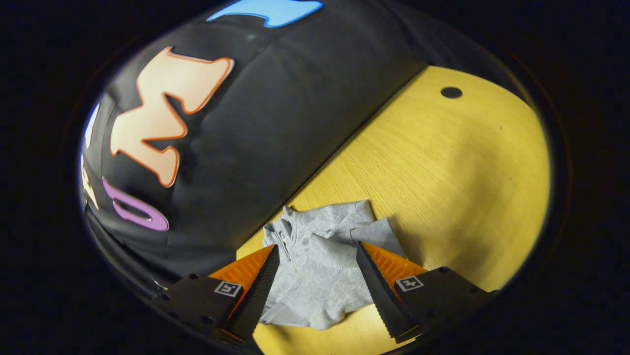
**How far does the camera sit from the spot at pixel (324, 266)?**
0.219 meters.

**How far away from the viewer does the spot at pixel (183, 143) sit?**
0.276 meters.

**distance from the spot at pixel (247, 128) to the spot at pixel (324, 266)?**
0.343 meters.

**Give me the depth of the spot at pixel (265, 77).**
0.249 meters.

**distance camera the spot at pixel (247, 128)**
0.310 meters.

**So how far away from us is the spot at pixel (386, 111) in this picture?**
0.328 meters.

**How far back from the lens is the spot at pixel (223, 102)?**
0.258 meters.

